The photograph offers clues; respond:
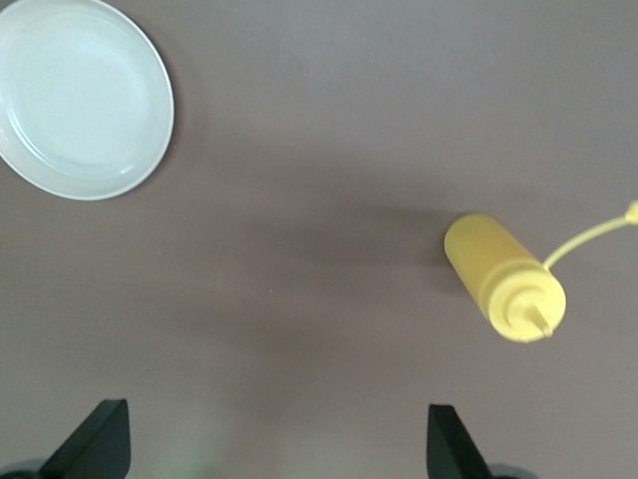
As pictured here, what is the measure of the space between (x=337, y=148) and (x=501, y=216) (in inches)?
7.57

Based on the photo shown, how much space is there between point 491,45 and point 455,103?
6.3cm

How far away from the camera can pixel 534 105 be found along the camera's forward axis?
0.511 m

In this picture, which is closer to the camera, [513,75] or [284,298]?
[513,75]

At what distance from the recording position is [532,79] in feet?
1.651

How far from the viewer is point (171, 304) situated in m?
0.590

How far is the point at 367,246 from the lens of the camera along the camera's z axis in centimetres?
56.3

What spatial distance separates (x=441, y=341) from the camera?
1.963 ft

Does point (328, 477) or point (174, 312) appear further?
point (328, 477)

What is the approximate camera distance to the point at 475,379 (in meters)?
0.614

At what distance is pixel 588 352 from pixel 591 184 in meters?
0.203

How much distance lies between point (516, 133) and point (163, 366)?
48.0 cm

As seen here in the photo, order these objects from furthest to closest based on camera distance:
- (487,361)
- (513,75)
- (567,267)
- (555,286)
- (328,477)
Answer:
(328,477) > (487,361) > (567,267) > (513,75) > (555,286)

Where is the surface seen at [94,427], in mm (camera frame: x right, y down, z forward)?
(-58, 48, 130)

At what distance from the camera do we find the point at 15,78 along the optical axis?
50.6 centimetres

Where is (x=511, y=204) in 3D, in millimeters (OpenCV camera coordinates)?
(206, -37, 544)

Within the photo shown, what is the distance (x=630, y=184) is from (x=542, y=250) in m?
0.112

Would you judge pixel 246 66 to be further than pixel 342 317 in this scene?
No

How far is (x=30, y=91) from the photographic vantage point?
512mm

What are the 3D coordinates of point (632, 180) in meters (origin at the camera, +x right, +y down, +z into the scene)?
(0.330, -0.062, 0.533)

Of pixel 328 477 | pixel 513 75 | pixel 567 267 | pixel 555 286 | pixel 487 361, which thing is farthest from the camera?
pixel 328 477

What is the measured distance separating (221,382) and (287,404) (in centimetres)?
8.5

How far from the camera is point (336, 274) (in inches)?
22.59
